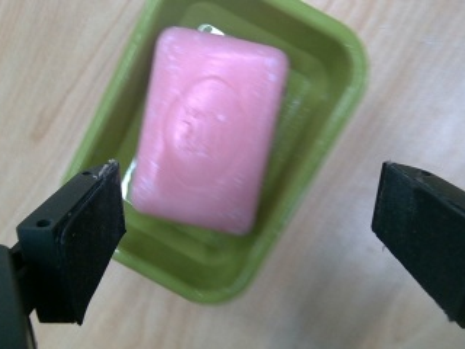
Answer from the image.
Q1. With an aperture of 20mm, is the gripper wide enough for the pink soap bar? Answer yes or no.
A1. No

Q2. Relative to the photo, should the pink soap bar be pushed down or up so it arrives at the green soap dish at <202, 262>?
A2. Down

